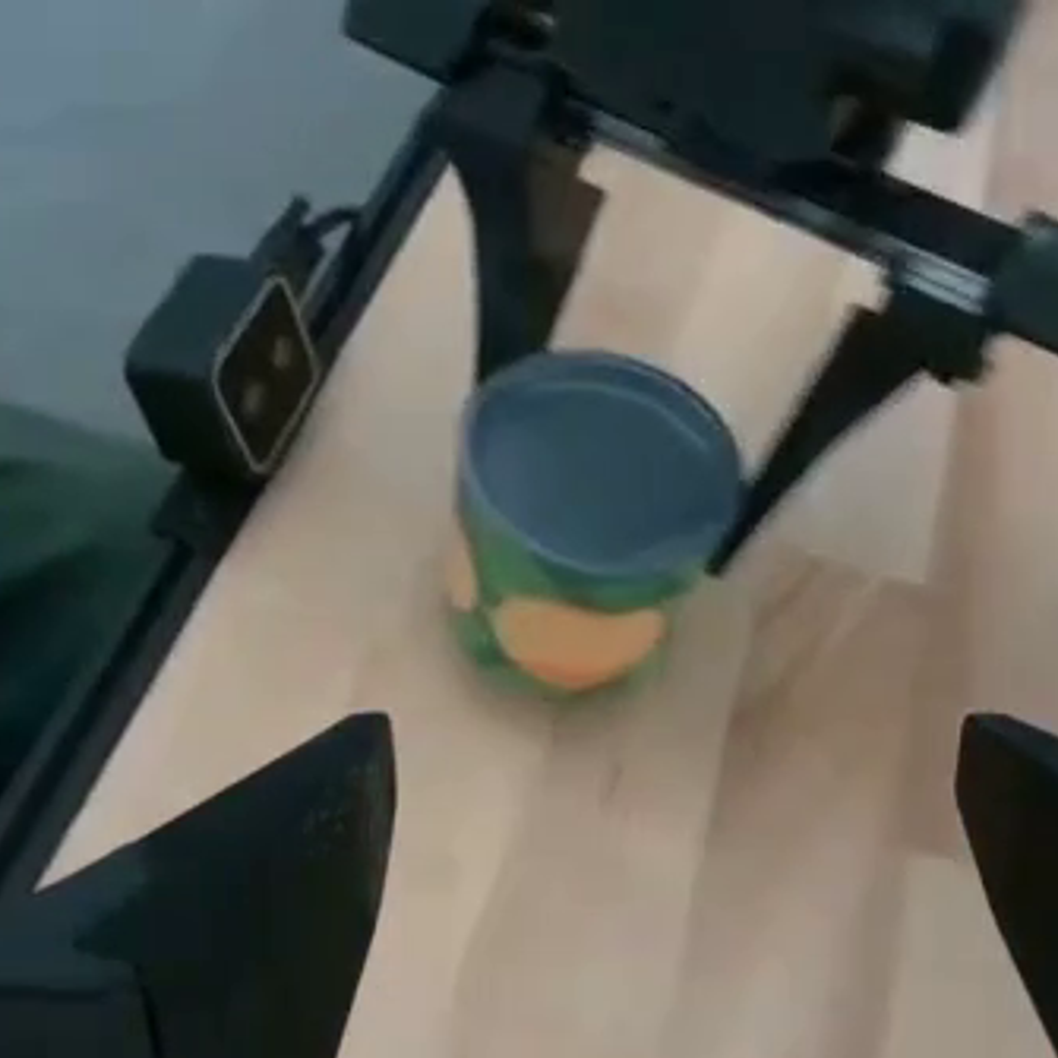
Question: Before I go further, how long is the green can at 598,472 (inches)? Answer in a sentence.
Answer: The physical length of the green can at 598,472 comes to roughly 3.2 inches.

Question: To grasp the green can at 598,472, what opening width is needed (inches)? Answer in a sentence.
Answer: In reality, the green can at 598,472 is 2.2 inches wide.

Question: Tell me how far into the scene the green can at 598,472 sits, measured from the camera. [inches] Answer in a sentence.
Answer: In camera coordinates, the green can at 598,472 has a depth of 9.0 inches.

